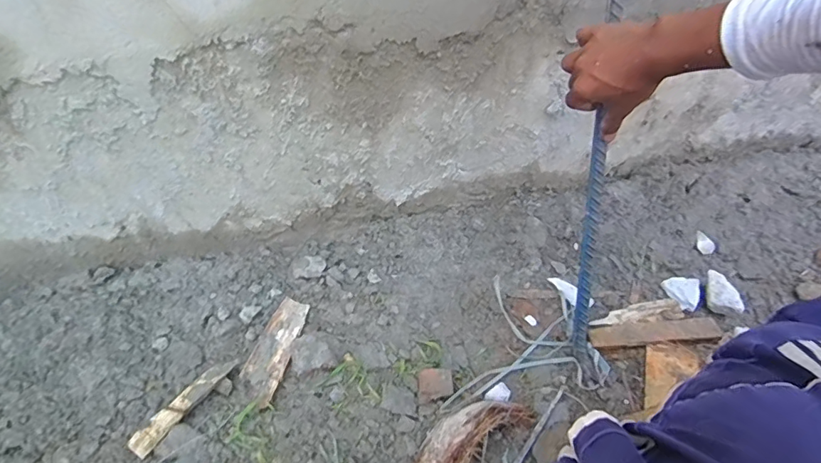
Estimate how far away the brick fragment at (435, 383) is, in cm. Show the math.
Opposite edges: (417, 385), (453, 385)
Real span ≈ 5.1 cm
Span in the image = 453 - 417 = 36 px
Focal length ≈ 490 px
Distance = focal length · real span / span in the image = 490 · 5.1 / 36 = 69.4 cm
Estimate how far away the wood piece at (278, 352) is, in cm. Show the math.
Opposite edges: (298, 301), (249, 399)
Real span ≈ 16.5 cm
Span in the image = √((298 - 249)² + (399 - 301)²) = 110 px
Distance = focal length · real span / span in the image = 490 · 16.5 / 110 = 73.5 cm
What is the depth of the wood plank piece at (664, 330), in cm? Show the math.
Opposite edges: (589, 338), (720, 327)
Real span ≈ 20.5 cm
Span in the image = √((720 - 589)² + (338 - 327)²) = 131 px
Distance = focal length · real span / span in the image = 490 · 20.5 / 131 = 76.7 cm
